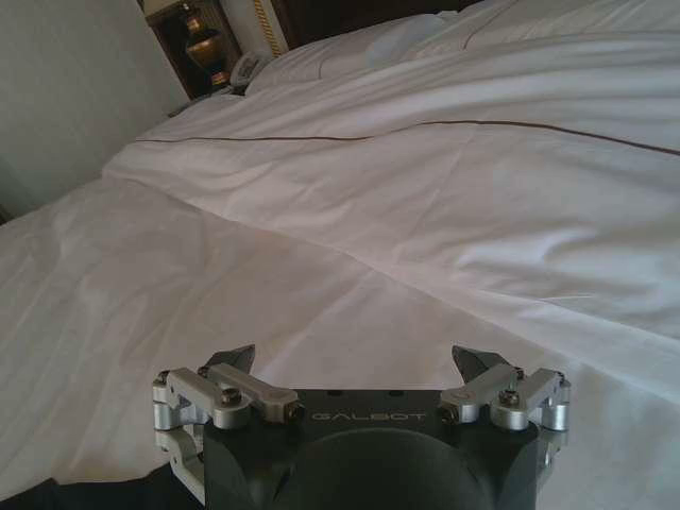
Operator: is point (35, 429) behind point (21, 104) depth-wise
Robot: no
Operator: is point (334, 286) behind point (658, 239) depth-wise
Robot: yes
Operator: is point (293, 294) behind point (222, 84) depth-wise
Robot: no
Operator: How distant is point (658, 239) from point (273, 134)? Tell me briefly.
Robot: The segment joining point (273, 134) and point (658, 239) has a length of 0.577 metres.
Operator: Camera-to-point (273, 134) range? Tell me briefly.
Robot: From where the picture was taken, point (273, 134) is about 0.714 metres away.
